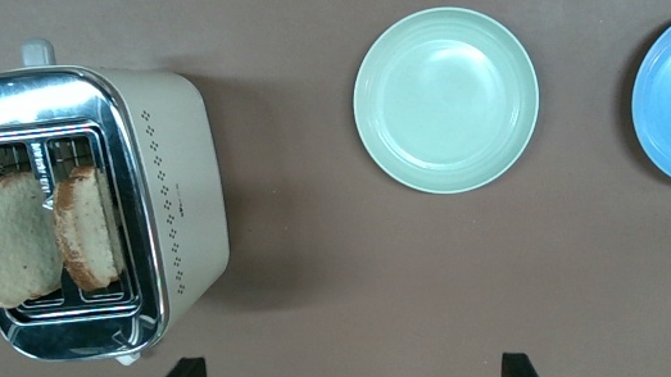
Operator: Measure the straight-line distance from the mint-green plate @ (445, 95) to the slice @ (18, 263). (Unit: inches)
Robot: 16.7 in.
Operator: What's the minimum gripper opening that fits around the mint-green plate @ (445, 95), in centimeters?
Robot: 19.8 cm.
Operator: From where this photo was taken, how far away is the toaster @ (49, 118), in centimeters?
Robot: 38.8 cm.
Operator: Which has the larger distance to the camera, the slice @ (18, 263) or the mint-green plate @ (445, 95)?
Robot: The mint-green plate.
